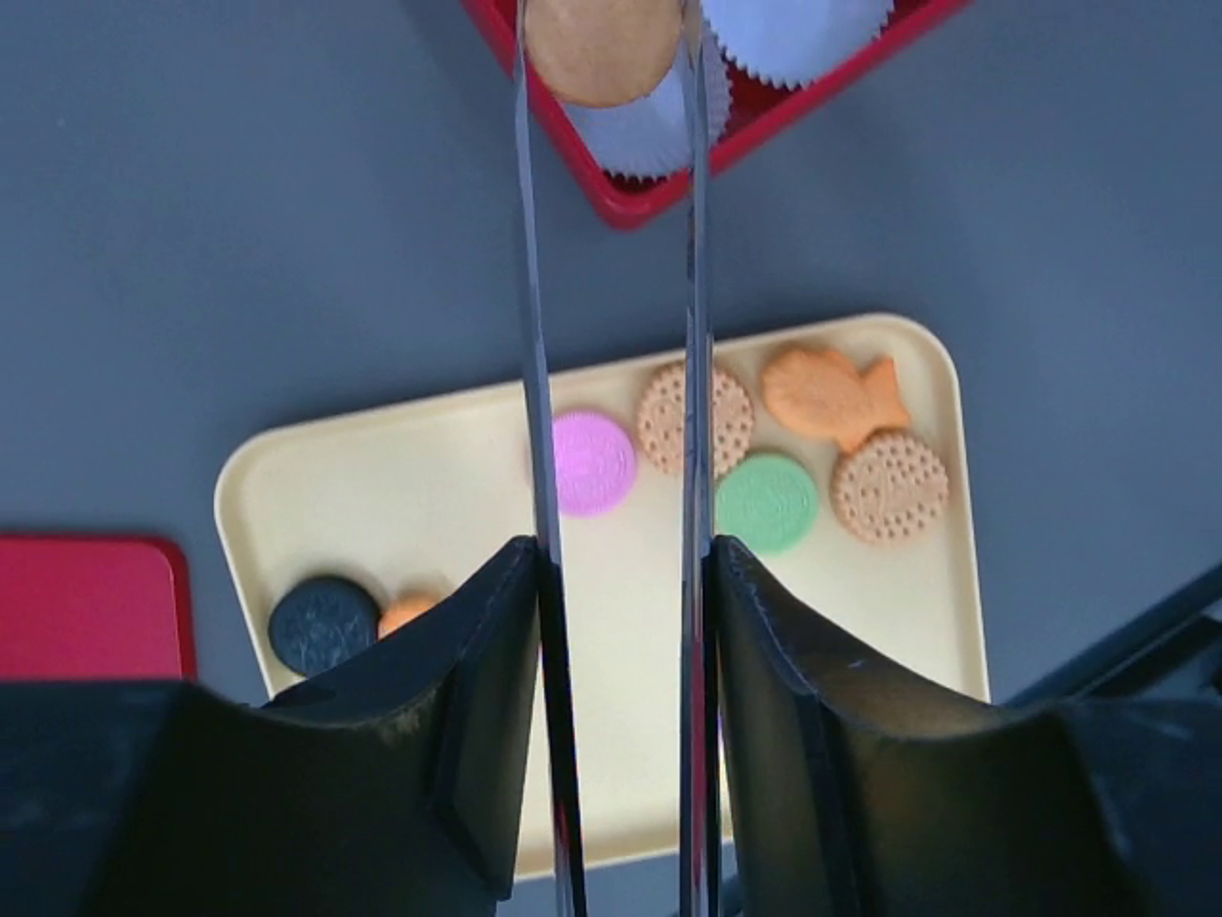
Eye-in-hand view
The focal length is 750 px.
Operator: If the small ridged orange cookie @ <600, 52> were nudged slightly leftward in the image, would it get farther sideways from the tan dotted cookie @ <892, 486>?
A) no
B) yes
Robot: B
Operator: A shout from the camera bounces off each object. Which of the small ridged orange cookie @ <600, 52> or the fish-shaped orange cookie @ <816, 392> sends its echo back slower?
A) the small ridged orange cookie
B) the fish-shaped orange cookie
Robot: B
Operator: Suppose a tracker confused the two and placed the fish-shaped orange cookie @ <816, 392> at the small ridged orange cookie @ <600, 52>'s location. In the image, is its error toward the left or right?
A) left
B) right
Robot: A
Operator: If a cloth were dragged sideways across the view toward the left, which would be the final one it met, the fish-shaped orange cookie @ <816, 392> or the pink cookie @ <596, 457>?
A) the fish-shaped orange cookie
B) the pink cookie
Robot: B
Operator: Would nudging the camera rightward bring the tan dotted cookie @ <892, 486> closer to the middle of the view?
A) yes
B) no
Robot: A
